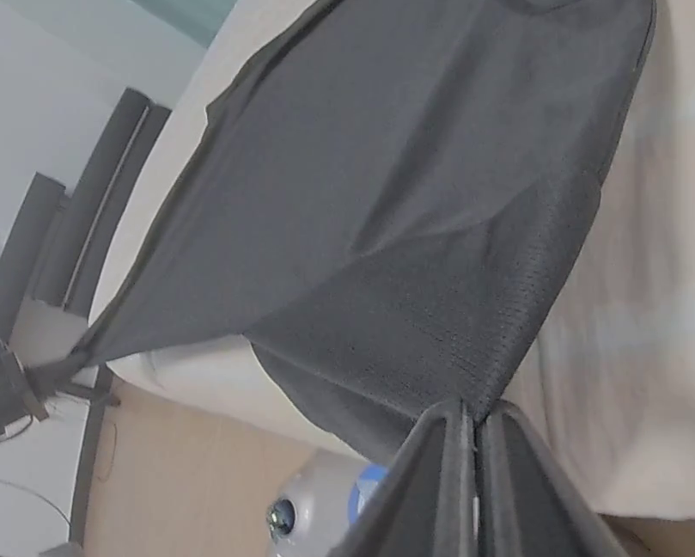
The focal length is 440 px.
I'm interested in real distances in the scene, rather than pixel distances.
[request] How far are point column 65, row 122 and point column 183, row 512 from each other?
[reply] ~1.95 m
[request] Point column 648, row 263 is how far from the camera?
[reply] Approximately 0.13 m.
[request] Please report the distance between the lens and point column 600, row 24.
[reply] I'd say 0.15 m.
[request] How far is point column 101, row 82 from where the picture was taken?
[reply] Close to 2.24 m.
